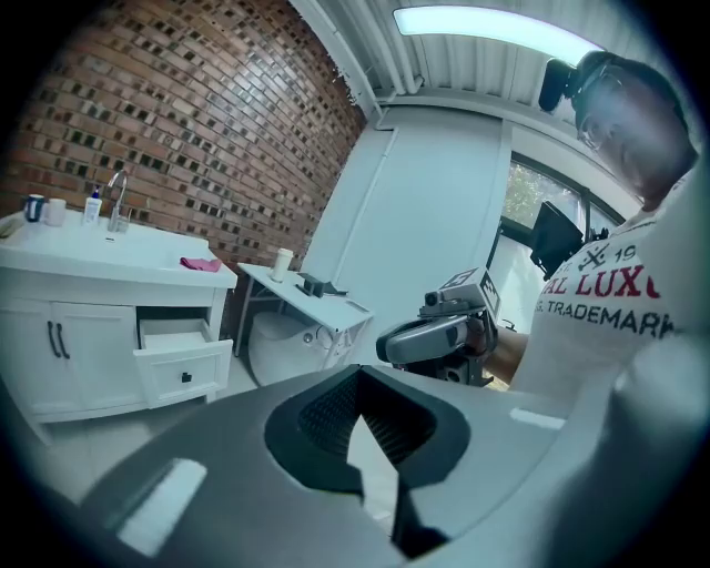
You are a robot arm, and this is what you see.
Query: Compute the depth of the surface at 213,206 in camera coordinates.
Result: 0.903 meters
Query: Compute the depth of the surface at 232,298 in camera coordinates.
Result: 1.229 meters
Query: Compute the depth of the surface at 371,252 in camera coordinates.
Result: 1.603 meters
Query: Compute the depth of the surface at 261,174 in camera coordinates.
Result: 1.107 meters
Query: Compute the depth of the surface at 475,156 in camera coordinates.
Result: 1.296 meters
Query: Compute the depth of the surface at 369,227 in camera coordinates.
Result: 1.645 meters
